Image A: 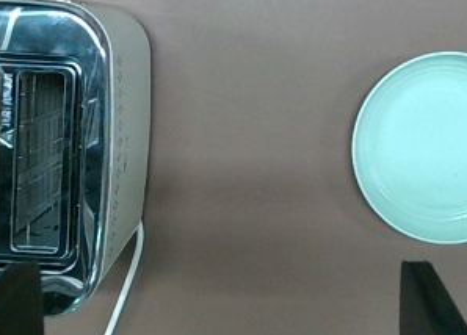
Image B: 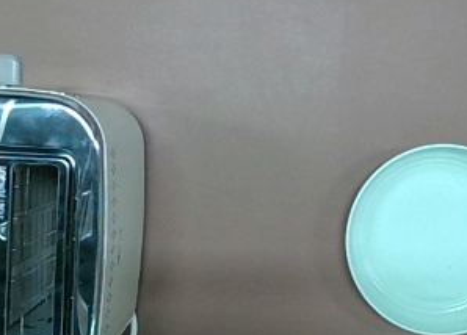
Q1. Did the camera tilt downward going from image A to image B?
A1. no

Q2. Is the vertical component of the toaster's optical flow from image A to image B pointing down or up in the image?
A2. down

